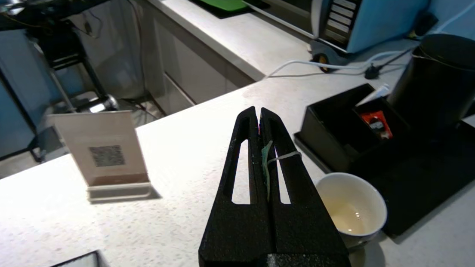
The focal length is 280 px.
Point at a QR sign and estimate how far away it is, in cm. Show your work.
Position in the image: (108, 157)
Opposite edges: (92, 157), (122, 154)
Size in pixels = sqrt((122 - 92)^2 + (157 - 154)^2) = 30 px
Actual size ≈ 4.4 cm
Distance = focal length * actual size / size in pixels = 280 * 4.4 / 30 = 41.1 cm
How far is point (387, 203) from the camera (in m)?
0.448
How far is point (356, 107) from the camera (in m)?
0.501
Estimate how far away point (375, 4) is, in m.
0.690
